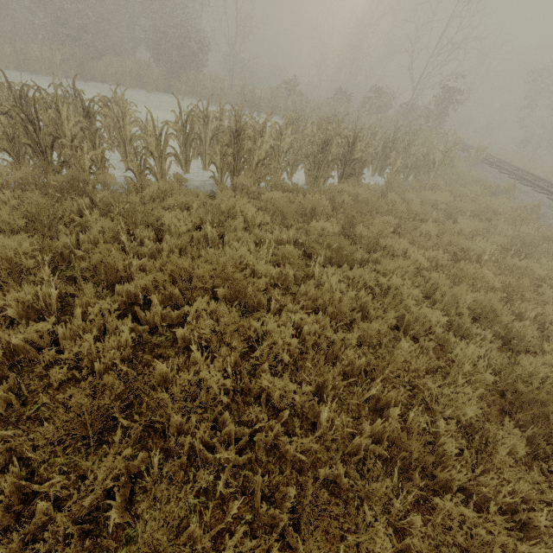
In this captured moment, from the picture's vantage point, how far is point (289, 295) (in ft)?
14.9

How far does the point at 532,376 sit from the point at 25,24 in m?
34.2

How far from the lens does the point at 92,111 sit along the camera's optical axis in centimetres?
665

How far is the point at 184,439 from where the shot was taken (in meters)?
2.36

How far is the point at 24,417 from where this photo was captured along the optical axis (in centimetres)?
252

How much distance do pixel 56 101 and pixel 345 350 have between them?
7280 millimetres

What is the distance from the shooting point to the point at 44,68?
54.8 ft

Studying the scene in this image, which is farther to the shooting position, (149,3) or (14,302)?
(149,3)

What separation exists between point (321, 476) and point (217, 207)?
4.50m

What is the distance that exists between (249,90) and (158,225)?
18672mm

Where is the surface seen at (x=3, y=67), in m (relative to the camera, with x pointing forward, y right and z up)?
(17.23, -16.99, 13.01)

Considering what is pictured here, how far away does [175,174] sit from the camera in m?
6.85

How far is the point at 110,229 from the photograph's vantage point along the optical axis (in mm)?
4656

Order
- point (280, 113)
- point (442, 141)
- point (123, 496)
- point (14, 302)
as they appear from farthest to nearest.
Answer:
point (280, 113) → point (442, 141) → point (14, 302) → point (123, 496)

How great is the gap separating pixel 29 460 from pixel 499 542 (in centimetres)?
369

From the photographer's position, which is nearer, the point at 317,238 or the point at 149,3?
the point at 317,238

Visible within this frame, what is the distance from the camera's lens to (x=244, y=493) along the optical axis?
2.36 meters

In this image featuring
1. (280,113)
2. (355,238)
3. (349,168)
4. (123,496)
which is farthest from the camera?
(280,113)

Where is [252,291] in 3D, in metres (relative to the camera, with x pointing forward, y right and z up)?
(4.02, -0.35, -0.22)

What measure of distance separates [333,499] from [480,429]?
206 centimetres

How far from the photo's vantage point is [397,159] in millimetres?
9922

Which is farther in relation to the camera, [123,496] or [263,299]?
[263,299]

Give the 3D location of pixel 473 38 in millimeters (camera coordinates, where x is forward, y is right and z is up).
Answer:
(18953, 13534, 16317)
